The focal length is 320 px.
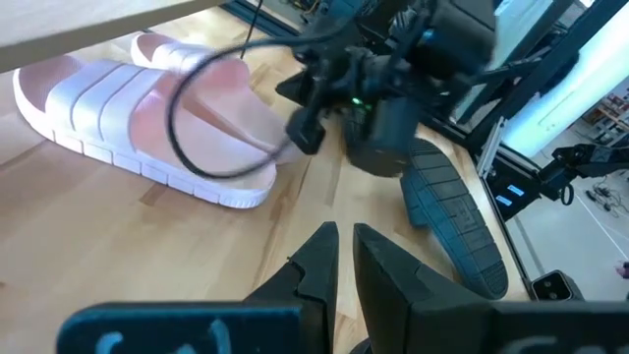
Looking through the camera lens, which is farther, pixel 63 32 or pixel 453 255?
pixel 453 255

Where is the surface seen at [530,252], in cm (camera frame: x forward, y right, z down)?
(236.7, 159.9, 54.1)

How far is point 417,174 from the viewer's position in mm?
413

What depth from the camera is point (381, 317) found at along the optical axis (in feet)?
0.24

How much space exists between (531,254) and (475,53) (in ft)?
8.66

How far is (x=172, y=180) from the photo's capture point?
0.29 meters

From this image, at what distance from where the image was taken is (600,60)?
3.02 metres

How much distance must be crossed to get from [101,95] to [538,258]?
2.86 m

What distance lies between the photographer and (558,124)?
3.43 meters

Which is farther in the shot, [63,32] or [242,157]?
[242,157]

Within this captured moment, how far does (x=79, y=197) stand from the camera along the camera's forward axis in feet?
0.82

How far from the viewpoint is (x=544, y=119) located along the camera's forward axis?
3445mm

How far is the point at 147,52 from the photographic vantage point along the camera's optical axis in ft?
1.13

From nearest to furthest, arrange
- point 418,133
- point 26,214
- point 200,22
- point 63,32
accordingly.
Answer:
point 63,32 → point 26,214 → point 200,22 → point 418,133

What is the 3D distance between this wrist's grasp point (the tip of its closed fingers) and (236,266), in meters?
0.19

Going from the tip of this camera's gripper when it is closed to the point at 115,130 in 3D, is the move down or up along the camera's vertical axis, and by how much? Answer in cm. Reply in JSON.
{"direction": "up", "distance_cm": 6.0}

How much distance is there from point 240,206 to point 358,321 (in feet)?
0.50

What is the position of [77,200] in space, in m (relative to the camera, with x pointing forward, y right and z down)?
(0.247, -0.188, 0.016)

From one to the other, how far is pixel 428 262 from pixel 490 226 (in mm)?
216

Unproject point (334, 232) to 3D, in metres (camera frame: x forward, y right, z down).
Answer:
(0.096, 0.005, 0.016)

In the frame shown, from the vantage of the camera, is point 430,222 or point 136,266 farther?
point 430,222

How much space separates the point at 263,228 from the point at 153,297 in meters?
0.12

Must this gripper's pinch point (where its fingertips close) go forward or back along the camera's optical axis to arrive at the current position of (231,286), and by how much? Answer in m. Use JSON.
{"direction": "forward", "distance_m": 0.144}

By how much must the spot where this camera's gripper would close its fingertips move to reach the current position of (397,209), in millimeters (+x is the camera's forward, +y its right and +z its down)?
(338, 103, 23)

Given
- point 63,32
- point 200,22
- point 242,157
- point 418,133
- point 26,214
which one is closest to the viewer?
point 63,32

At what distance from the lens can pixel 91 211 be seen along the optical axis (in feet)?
0.80

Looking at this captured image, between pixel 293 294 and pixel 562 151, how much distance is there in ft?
3.07
